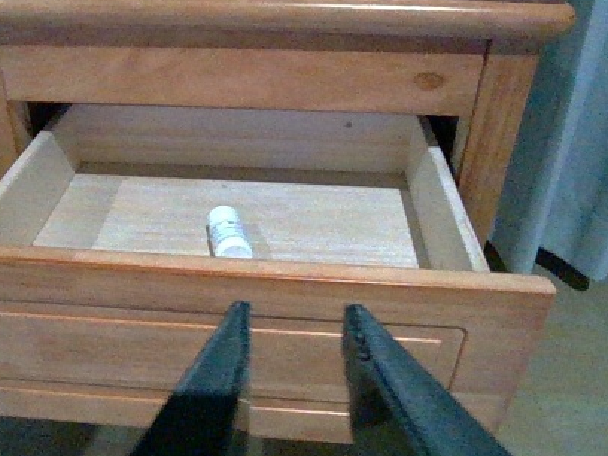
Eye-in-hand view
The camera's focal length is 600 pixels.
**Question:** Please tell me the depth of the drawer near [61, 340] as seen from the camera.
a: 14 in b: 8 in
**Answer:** a

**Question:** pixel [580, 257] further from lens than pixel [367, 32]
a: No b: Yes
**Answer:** b

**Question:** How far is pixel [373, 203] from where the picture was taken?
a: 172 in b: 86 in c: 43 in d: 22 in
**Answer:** d

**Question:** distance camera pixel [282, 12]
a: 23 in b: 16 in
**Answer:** b

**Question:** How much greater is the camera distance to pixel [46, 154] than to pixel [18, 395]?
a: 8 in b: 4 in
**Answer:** b

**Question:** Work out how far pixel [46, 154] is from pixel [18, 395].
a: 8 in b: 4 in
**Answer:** a

